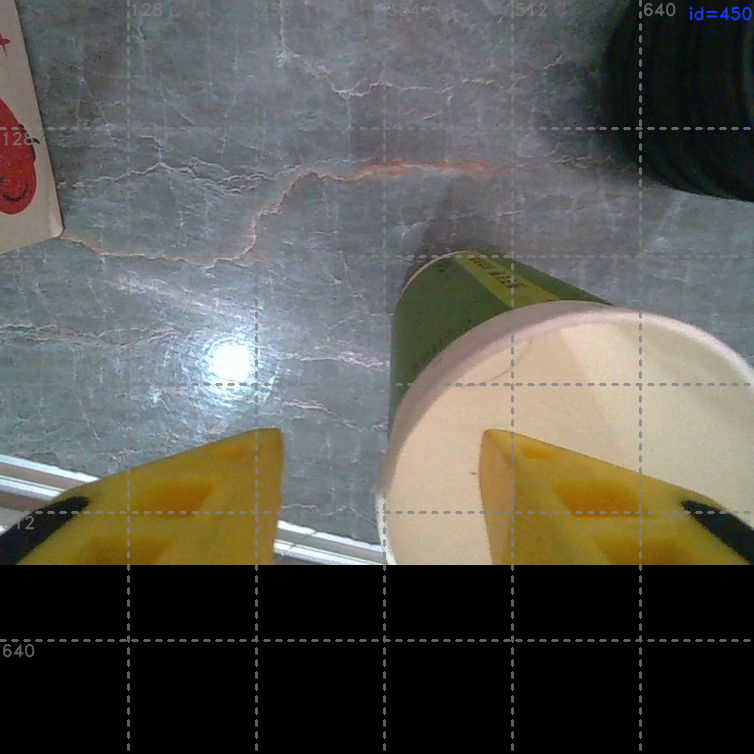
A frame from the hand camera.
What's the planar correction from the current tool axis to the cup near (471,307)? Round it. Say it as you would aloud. Right: two centimetres, up: one centimetre
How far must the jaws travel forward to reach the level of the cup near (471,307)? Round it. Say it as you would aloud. Three centimetres
